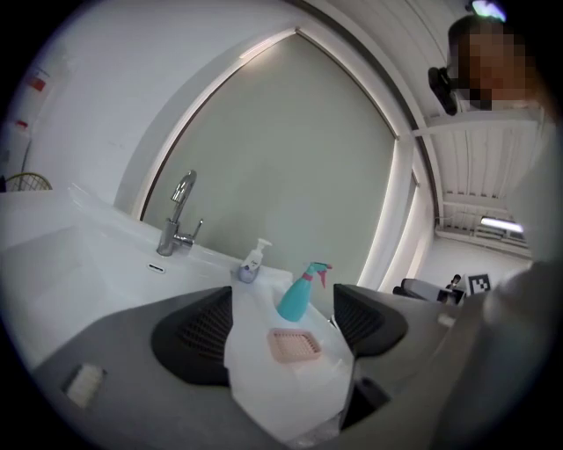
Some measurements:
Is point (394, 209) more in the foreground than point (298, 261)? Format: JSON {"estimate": false}
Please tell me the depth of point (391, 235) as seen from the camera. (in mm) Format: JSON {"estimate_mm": 1033}
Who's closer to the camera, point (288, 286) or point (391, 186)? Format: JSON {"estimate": "point (288, 286)"}
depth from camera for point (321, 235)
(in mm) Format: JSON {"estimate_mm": 827}
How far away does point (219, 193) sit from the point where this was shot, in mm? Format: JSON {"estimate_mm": 548}
